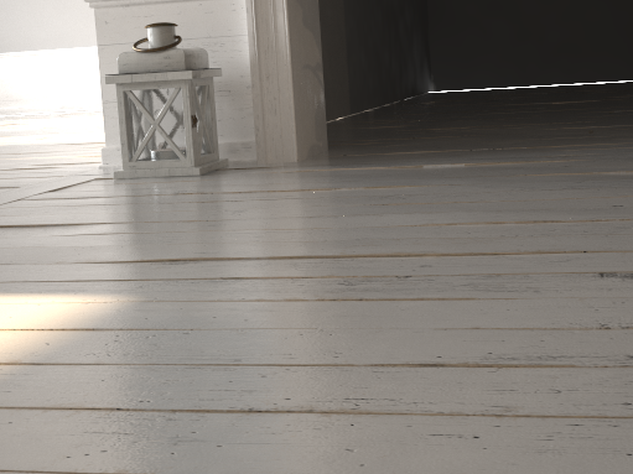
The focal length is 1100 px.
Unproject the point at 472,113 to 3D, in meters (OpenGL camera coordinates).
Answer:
(0.83, 0.66, -5.77)

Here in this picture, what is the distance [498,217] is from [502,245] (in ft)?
1.01

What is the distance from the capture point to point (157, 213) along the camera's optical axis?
2543 millimetres

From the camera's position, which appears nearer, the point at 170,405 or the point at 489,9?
the point at 170,405

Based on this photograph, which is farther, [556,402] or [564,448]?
[556,402]

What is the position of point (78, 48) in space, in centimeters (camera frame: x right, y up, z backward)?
(-222, 176, -1018)

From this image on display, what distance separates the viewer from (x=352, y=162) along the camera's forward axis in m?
3.45

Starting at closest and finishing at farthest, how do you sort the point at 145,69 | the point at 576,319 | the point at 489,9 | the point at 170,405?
the point at 170,405 → the point at 576,319 → the point at 145,69 → the point at 489,9

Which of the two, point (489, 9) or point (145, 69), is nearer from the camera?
point (145, 69)

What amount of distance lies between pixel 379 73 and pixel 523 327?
6.05m

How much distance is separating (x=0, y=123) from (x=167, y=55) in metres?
5.75

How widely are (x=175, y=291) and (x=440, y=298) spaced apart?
0.41 meters

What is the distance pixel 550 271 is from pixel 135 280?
2.12ft

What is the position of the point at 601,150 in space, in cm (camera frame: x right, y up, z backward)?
(87, 27, -333)

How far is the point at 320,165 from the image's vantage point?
343 centimetres

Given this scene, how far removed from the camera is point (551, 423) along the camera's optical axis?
957 mm

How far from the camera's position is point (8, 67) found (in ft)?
34.2

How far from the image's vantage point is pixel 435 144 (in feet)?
13.0

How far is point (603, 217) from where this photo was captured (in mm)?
2037

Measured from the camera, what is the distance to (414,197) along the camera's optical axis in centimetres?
253

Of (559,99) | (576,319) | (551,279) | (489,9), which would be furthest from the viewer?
(489,9)

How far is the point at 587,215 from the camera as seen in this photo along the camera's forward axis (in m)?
2.06

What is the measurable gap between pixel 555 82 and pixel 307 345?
27.2 ft
